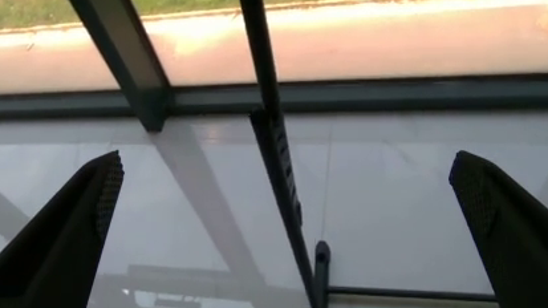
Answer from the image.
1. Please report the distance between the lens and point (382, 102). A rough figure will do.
Its depth is about 43 inches.
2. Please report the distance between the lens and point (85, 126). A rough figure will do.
Its depth is about 48 inches.
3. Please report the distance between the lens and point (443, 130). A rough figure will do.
Its depth is about 42 inches.
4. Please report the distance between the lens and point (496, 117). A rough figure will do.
Its depth is about 42 inches.
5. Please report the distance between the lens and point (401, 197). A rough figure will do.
Its depth is about 39 inches.
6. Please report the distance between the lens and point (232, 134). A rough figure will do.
Its depth is about 45 inches.
